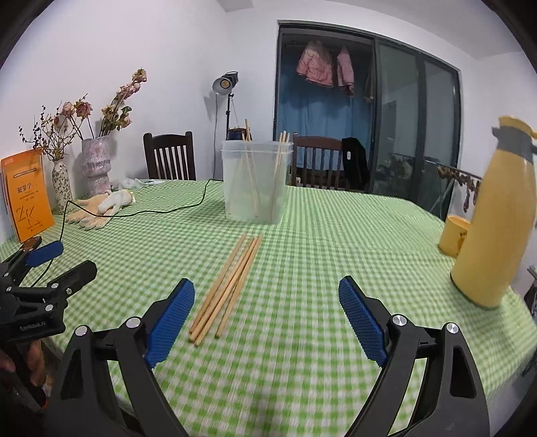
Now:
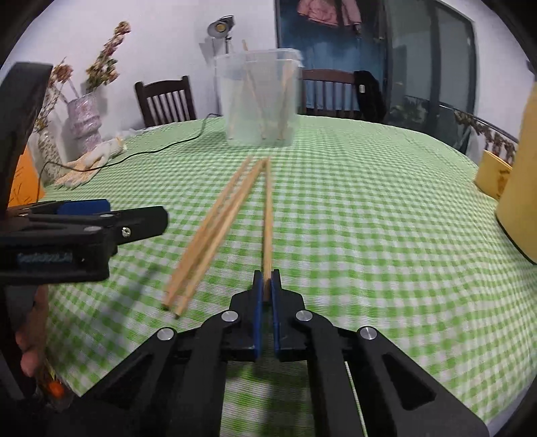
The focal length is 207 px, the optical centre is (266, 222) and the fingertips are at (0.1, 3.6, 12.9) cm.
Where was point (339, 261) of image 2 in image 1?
[301, 333]
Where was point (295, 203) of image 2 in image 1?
[276, 280]
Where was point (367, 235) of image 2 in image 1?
[326, 310]
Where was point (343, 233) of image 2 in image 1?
[308, 308]
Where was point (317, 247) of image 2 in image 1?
[287, 322]
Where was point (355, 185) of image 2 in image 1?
[324, 262]
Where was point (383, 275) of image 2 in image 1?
[332, 345]
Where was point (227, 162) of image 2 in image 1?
[226, 237]
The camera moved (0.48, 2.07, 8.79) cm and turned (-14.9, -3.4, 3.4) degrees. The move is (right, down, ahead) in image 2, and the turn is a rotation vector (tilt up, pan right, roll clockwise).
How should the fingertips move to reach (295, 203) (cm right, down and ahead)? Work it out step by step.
In image 1: (276, 280)
Lens distortion: too large to triangulate
Depth: about 20.4 cm
Right of the camera = (x - centre x) * depth / focal length = (295 - 266) * 20.4 / 207 = 2.9 cm
Down from the camera = (y - centre y) * depth / focal length = (203 - 222) * 20.4 / 207 = -1.9 cm
From the fingertips = (right, down, depth) - fingertips = (2.9, -1.9, 20.4) - (0.1, 3.6, 12.9) = (2.8, -5.5, 7.5) cm
Would the fingertips close on that exact spot? no
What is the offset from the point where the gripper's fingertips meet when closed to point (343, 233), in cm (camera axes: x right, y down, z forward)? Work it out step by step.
In image 1: (308, 308)
Lens distortion: small
Without the rotation = (308, 308) rotated by (14.9, 3.4, -3.4) degrees = (321, 248)
Shift in x = 321 - 343 = -22 px
Pixels from centre = 321 - 266 = 55 px
Depth = (focal length * move right - pixels from centre * move ahead) / shift = (207 * 0.48 - 55 * 8.79) / (-22) = (99.36 - 483.45) / (-22) = -384.09 / (-22) = 17.5 cm
Right of the camera: about 6.9 cm
Down from the camera: about 1.0 cm
From the fingertips = (right, down, depth) - fingertips = (6.9, 1.0, 17.5) - (0.1, 3.6, 12.9) = (6.8, -2.6, 4.6) cm
Would the fingertips close on that exact spot? no
